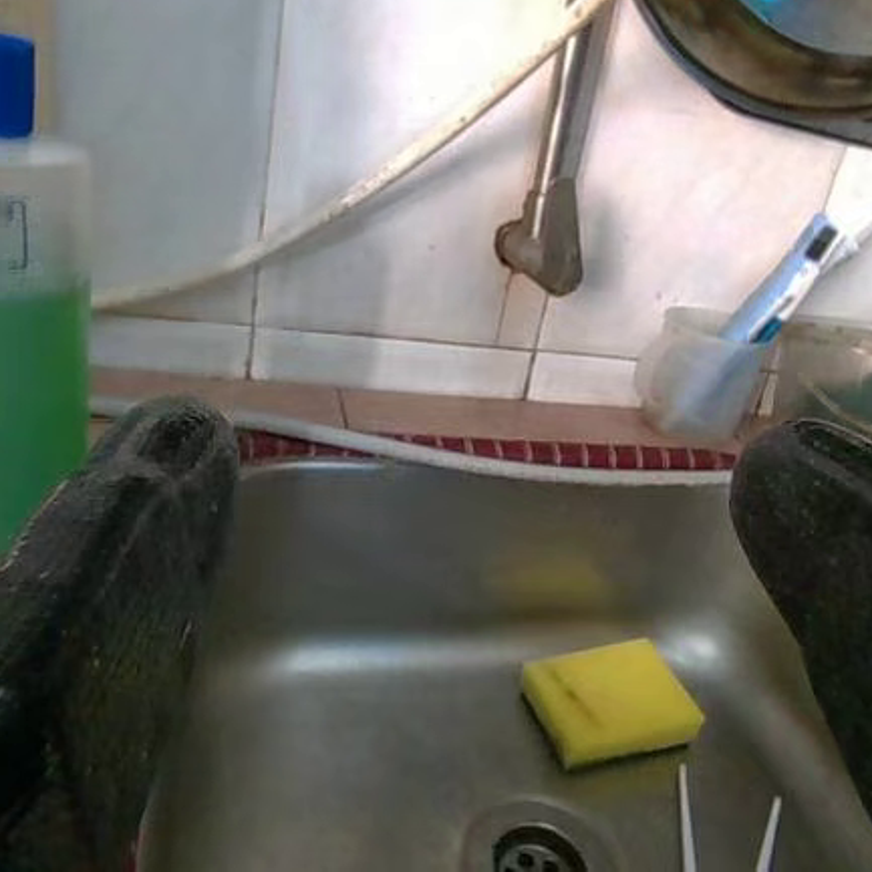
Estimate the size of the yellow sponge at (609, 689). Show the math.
Actual span ≈ 6.9 cm
Edge pixels: (601, 647), (623, 753)
Span in the image = √((623 - 601)² + (753 - 647)²) = 108 px
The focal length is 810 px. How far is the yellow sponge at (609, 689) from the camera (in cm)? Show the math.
Depth = focal length · actual span / span in the image = 810 · 6.9 / 108 = 51.8 cm
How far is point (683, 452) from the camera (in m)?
0.537
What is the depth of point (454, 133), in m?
0.438
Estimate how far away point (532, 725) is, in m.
0.499
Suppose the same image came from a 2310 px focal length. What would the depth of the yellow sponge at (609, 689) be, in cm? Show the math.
Depth = focal length · actual span / span in the image = 2310 · 6.9 / 108 = 147.6 cm
